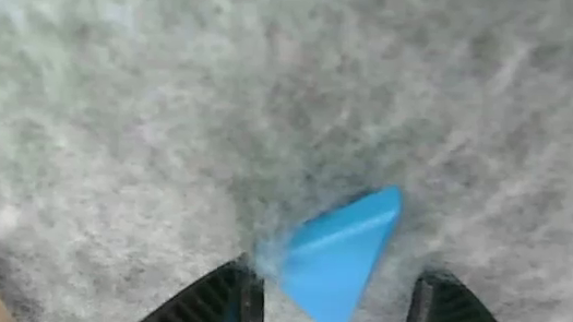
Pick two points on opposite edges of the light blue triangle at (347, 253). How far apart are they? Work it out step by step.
Real size: about 1.9 cm
Endpoints: (296, 229), (376, 267)
Apparent size = sqrt((376 - 296)^2 + (267 - 229)^2) = 89 px
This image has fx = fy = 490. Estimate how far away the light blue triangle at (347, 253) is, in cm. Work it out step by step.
Distance = focal length * real size / apparent size = 490 * 1.9 / 89 = 10.5 cm
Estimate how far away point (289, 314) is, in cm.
12.3
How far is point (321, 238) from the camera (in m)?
0.102
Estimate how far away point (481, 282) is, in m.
0.110
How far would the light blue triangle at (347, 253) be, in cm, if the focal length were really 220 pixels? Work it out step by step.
Distance = focal length * real size / apparent size = 220 * 1.9 / 89 = 4.7 cm
